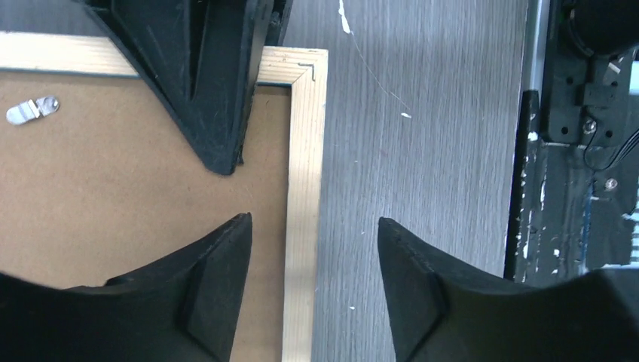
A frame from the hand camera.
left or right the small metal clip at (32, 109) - left
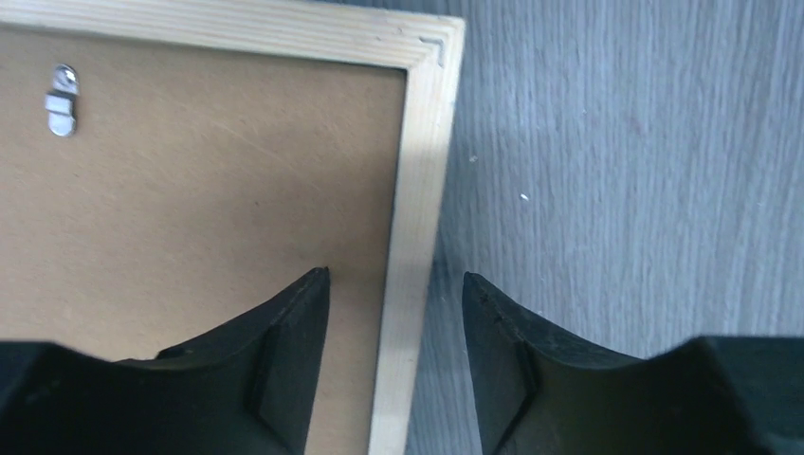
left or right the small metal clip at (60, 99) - left
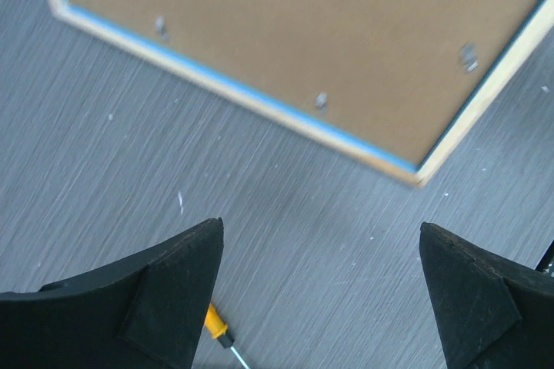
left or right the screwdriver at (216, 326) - left
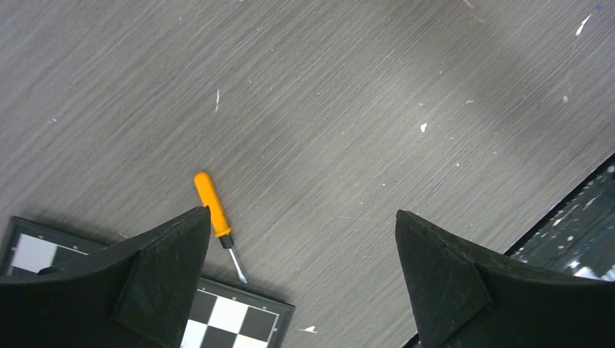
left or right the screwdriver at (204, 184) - left
